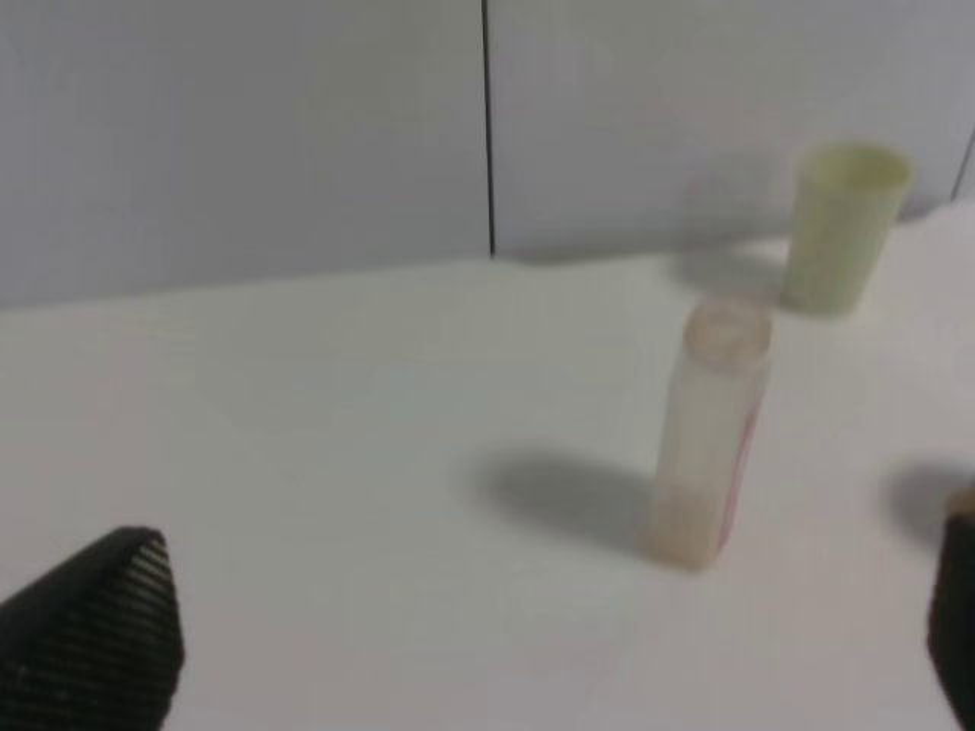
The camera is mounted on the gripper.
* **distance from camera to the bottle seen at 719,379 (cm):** 41.2
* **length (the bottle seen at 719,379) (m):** 0.137
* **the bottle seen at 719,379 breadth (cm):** 3.9
